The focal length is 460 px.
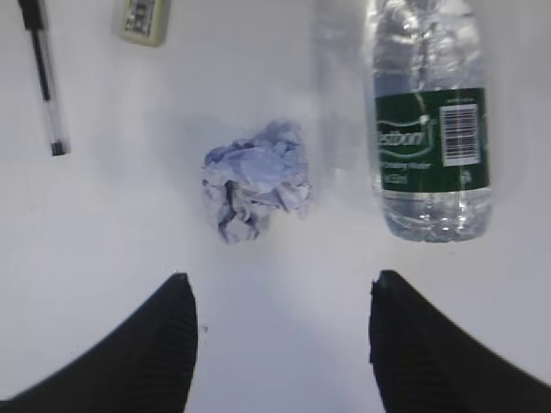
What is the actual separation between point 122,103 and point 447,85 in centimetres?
20.3

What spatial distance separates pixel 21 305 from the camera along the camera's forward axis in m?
0.34

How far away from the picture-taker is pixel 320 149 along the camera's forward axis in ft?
0.99

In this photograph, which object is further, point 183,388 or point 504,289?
point 504,289

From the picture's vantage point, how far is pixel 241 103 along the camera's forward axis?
300mm

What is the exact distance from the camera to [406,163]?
0.813 ft

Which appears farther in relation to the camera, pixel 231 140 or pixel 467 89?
pixel 231 140

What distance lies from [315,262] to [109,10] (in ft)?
0.70

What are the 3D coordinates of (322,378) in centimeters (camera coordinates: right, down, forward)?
(3.3, 12.1, 32.9)

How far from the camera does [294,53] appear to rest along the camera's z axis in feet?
0.96

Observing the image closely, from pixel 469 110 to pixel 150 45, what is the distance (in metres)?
0.20

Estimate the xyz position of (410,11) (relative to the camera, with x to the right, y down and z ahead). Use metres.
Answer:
(0.073, -0.105, 0.243)

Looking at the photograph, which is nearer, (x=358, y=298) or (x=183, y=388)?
(x=183, y=388)

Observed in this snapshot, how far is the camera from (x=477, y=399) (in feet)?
0.22

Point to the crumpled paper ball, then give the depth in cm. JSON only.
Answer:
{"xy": [256, 179], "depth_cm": 23.7}

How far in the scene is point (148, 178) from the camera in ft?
1.03

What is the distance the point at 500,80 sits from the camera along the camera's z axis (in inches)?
11.25

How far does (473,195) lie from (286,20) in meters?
0.16
